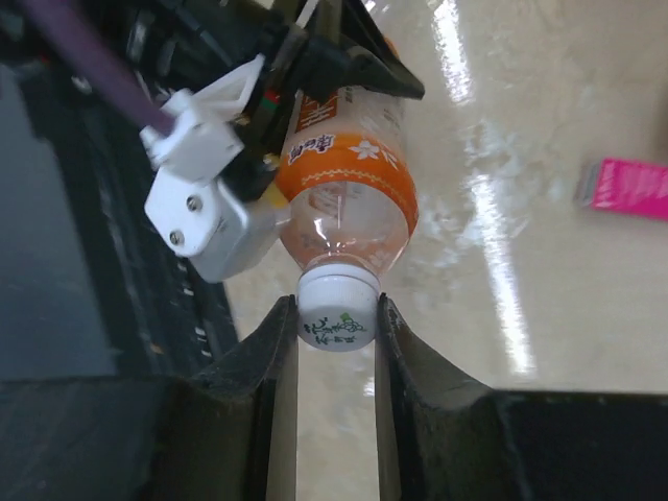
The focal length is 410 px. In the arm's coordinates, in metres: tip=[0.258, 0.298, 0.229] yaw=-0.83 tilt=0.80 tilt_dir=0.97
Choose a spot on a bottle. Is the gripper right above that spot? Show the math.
Bottle: pixel (344, 177)
Going straight down, the gripper lands at: (338, 306)
Offset right in the picture ≈ -0.001 m
Offset up in the picture ≈ 0.047 m
Picture right, in the arm's axes = (cos(yaw), sin(yaw)) = (cos(-0.83), sin(-0.83)) = (0.675, -0.738)
Picture up, in the arm's axes = (-sin(yaw), cos(yaw)) = (0.738, 0.675)
Move = offset right × picture right + offset up × picture up = -0.001 × (0.675, -0.738) + 0.047 × (0.738, 0.675) = (0.034, 0.032) m
Target = tip + move = (0.258, 0.298) + (0.034, 0.032) = (0.292, 0.330) m
Length of the move = √(0.034² + 0.032²) = 0.047 m
Lined up (within 0.02 m)? 0.047 ≥ 0.02, so no
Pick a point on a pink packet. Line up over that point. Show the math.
Pink packet: pixel (618, 185)
Going straight down, the gripper lands at: (338, 306)
Offset right in the picture ≈ 0.160 m
Offset up in the picture ≈ 0.053 m
Picture right, in the arm's axes = (cos(yaw), sin(yaw)) = (cos(-0.83), sin(-0.83)) = (0.675, -0.738)
Picture up, in the arm's axes = (-sin(yaw), cos(yaw)) = (0.738, 0.675)
Move = offset right × picture right + offset up × picture up = 0.160 × (0.675, -0.738) + 0.053 × (0.738, 0.675) = (0.147, -0.082) m
Target = tip + move = (0.258, 0.298) + (0.147, -0.082) = (0.405, 0.216) m
Length of the move = √(0.147² + (-0.082)²) = 0.168 m
Lined up already (within 0.02 m)? 0.168 ≥ 0.02, so no
